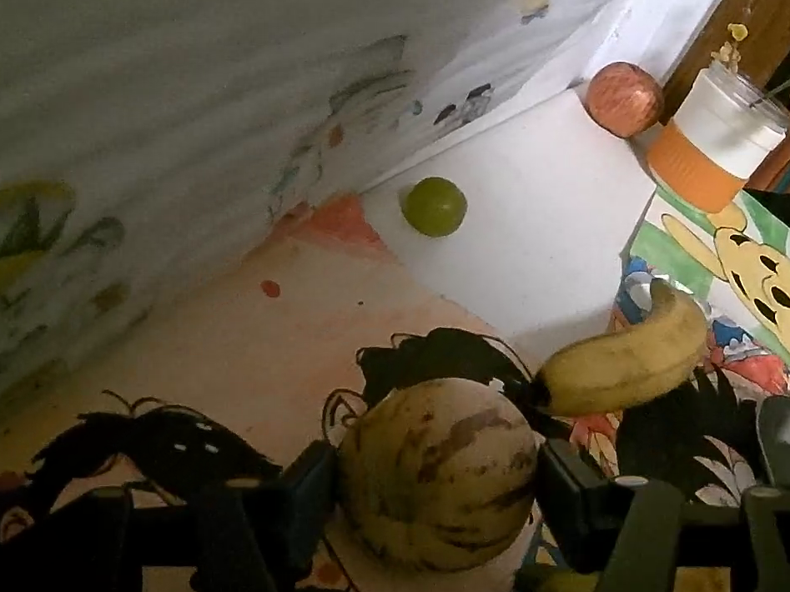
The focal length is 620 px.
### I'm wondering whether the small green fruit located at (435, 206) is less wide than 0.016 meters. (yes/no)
no

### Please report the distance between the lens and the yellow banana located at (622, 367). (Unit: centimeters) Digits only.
22.5

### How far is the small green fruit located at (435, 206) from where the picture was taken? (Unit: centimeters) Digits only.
26.9

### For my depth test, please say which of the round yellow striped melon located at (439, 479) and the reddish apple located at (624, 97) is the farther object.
reddish apple

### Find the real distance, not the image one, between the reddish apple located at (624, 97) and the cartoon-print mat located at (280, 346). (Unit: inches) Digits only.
15.1

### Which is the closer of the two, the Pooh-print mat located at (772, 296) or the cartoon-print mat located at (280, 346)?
cartoon-print mat

